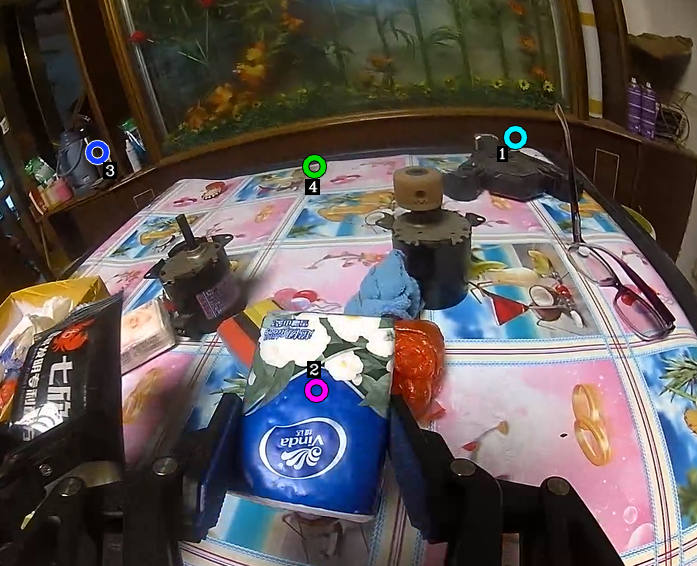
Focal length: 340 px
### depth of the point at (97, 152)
130 centimetres

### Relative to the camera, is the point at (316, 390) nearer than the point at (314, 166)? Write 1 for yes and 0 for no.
1

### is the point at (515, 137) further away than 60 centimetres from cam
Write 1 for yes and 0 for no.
1

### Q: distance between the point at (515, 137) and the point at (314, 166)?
89 centimetres

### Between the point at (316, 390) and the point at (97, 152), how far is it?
190 centimetres

